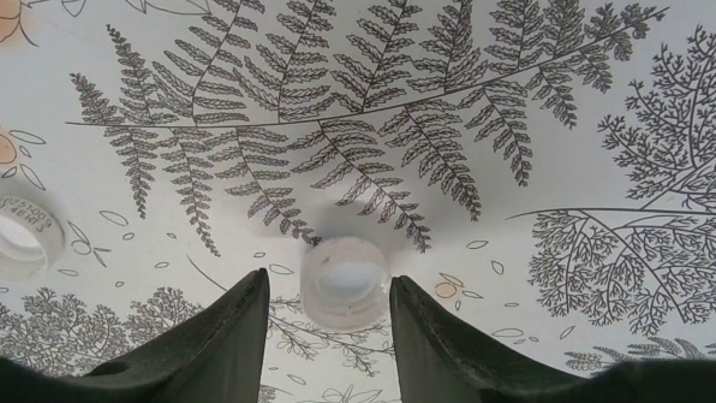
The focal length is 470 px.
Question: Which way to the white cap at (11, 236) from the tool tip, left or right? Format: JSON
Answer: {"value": "left"}

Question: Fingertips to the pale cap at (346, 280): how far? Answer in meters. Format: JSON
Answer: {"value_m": 0.01}

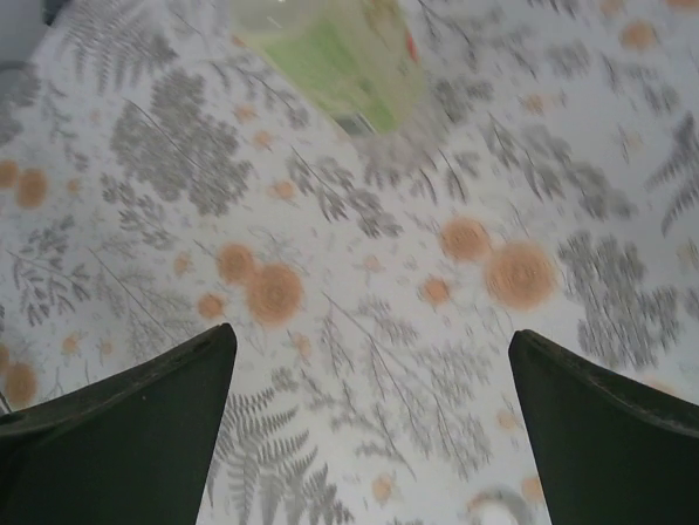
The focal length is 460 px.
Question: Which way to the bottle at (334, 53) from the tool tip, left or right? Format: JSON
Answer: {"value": "left"}

